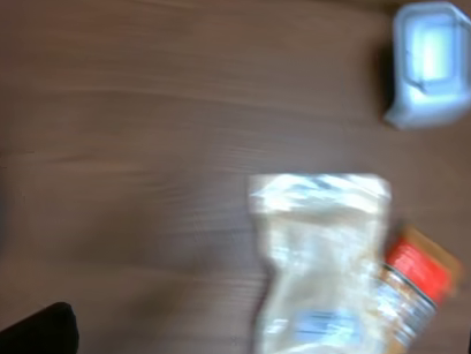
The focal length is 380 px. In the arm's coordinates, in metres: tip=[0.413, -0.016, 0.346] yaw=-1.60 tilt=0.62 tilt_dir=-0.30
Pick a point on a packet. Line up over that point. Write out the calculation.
Packet: pixel (319, 212)
Where the gripper would land: (210, 261)
Offset right in the picture ≈ 0.119 m
Offset up in the picture ≈ 0.058 m
Picture right, in the arm's axes = (cos(yaw), sin(yaw)) = (cos(-1.60), sin(-1.60)) = (-0.029, -1.000)
Picture up, in the arm's axes = (-sin(yaw), cos(yaw)) = (1.000, -0.029)
Move = offset right * picture right + offset up * picture up = 0.119 * (-0.029, -1.000) + 0.058 * (1.000, -0.029) = (0.055, -0.121) m
Target = tip + move = (0.413, -0.016) + (0.055, -0.121) = (0.468, -0.137) m
Length of the move = sqrt(0.055^2 + (-0.121)^2) = 0.133 m
Lined up already (within 0.02 m)? 0.133 >= 0.02, so no
